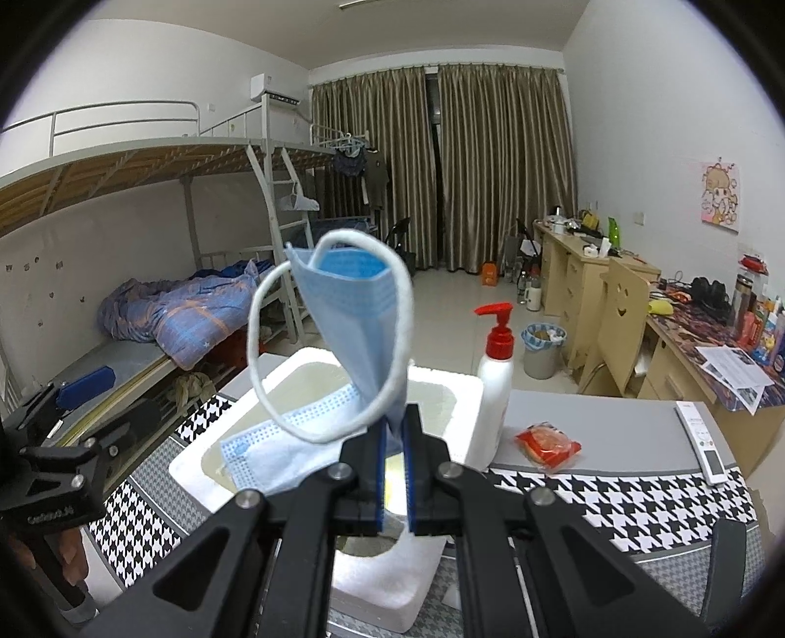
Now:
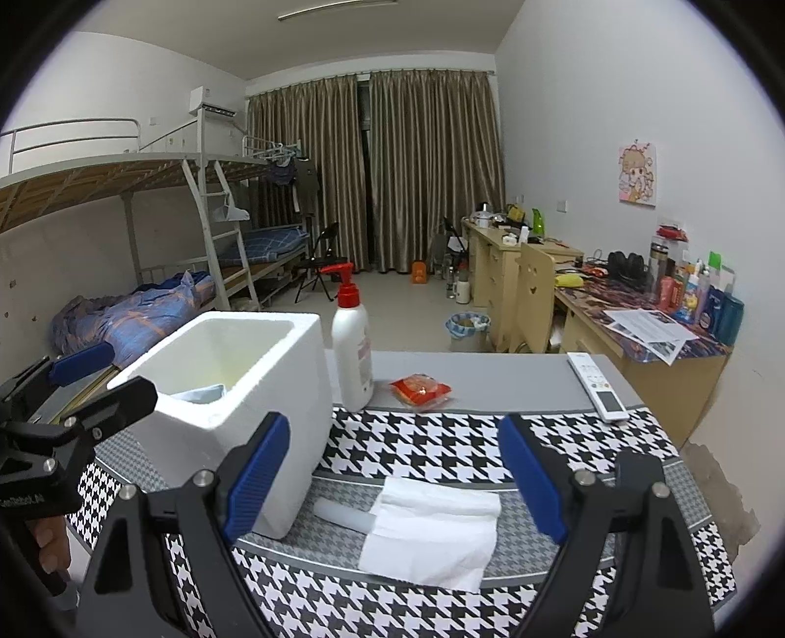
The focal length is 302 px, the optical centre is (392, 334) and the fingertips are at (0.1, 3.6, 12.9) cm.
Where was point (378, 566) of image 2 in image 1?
out of view
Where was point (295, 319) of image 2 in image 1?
[451, 386]
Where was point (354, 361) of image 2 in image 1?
[497, 421]
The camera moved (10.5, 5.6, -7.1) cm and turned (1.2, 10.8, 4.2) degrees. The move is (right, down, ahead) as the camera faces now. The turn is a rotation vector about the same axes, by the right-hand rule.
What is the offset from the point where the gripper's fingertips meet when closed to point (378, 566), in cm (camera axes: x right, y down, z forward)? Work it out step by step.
Match in image 1: out of view, so can't triangulate
Estimated depth ≈ 18.6 cm
Right of the camera ≈ -1.1 cm
Down from the camera ≈ 18.3 cm
Offset = (right, down, depth) − fingertips = (-1.1, 18.3, 18.6) − (0.1, 3.6, 12.9) = (-1.2, 14.7, 5.7) cm
If I closed now, would that point be between the fingertips? no
